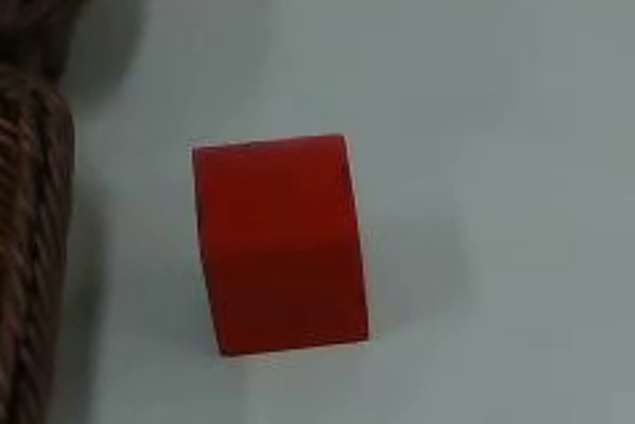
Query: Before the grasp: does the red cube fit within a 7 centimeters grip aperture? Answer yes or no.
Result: Yes.
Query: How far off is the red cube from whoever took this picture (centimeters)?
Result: ~49.2 centimeters.
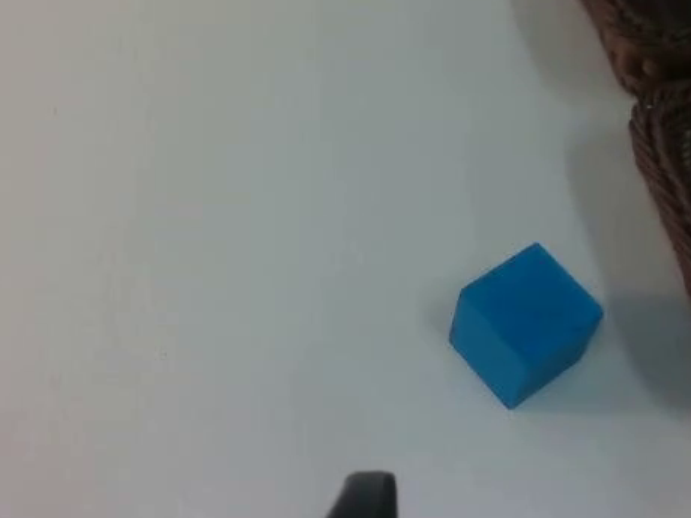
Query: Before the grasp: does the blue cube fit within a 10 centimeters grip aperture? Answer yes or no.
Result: Yes.
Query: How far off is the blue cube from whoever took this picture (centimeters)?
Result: ~41.6 centimeters.
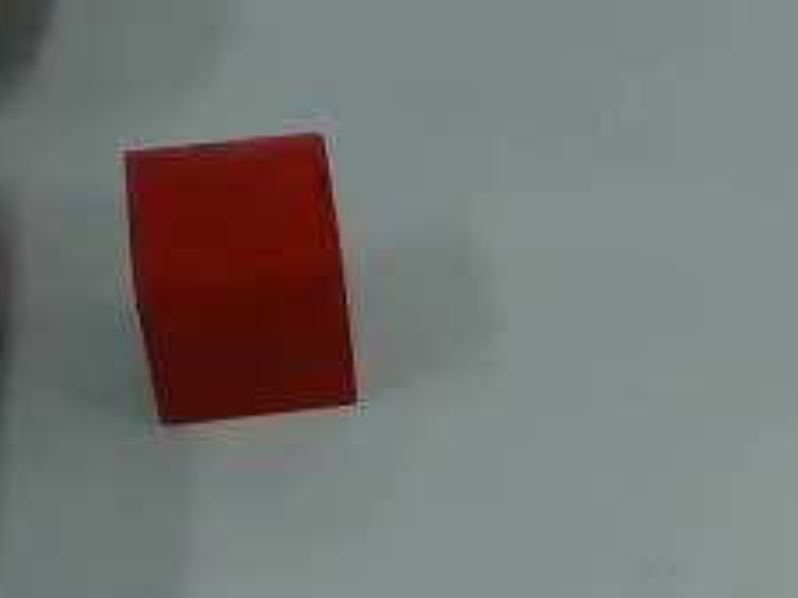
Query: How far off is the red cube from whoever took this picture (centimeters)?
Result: ~49.1 centimeters.
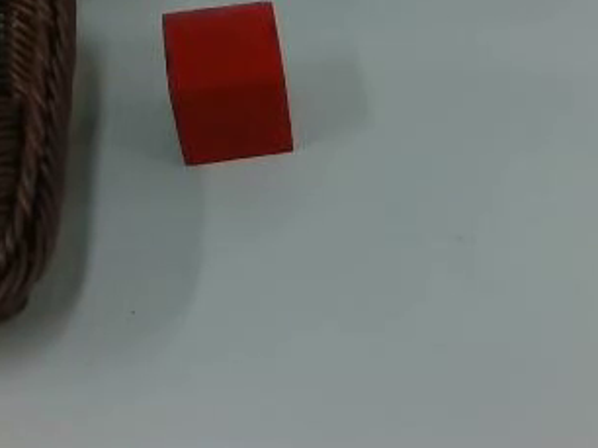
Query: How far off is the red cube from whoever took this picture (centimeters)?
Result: ~49.3 centimeters.
